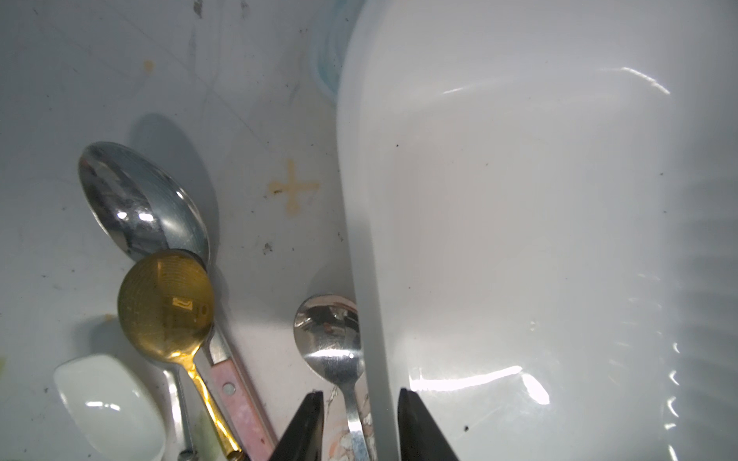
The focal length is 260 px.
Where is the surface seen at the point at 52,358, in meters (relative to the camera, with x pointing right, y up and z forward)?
(-0.162, -0.061, 0.128)

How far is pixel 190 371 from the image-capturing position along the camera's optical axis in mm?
115

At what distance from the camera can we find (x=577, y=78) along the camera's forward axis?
0.362 feet

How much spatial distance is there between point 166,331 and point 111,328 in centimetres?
4.5

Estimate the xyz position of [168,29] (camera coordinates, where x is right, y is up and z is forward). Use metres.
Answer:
(-0.089, 0.084, 0.118)

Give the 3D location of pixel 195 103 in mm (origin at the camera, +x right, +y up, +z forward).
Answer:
(-79, 54, 121)

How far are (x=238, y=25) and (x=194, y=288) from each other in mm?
111

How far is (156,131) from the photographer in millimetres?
121

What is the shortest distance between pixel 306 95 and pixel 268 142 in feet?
0.088

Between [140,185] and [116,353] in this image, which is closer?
[140,185]

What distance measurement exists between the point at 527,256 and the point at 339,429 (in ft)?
0.401

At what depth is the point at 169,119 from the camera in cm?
12.1

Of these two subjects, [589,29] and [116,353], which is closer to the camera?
[589,29]

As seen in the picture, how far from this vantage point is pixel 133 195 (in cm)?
9.9

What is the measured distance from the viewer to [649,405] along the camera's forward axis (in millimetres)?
126

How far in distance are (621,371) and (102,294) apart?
253mm

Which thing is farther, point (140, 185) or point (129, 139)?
point (129, 139)

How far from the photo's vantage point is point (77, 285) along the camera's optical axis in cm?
12.6

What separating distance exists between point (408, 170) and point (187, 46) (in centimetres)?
11.2

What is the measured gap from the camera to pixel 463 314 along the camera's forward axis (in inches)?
4.86

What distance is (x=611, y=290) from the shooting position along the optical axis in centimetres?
12.1
